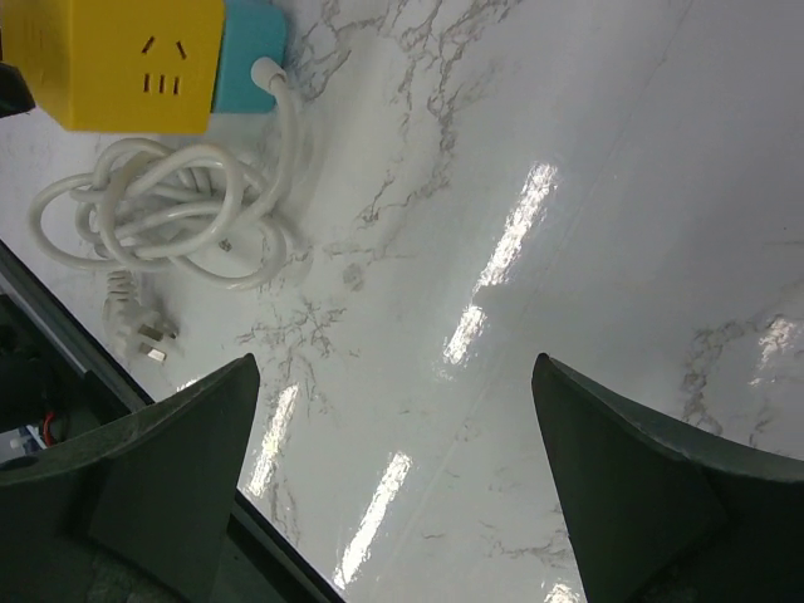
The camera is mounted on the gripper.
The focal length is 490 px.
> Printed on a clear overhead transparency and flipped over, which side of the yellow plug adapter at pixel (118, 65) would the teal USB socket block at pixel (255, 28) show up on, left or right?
left
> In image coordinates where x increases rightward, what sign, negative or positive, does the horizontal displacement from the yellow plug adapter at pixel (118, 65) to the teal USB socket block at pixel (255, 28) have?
positive
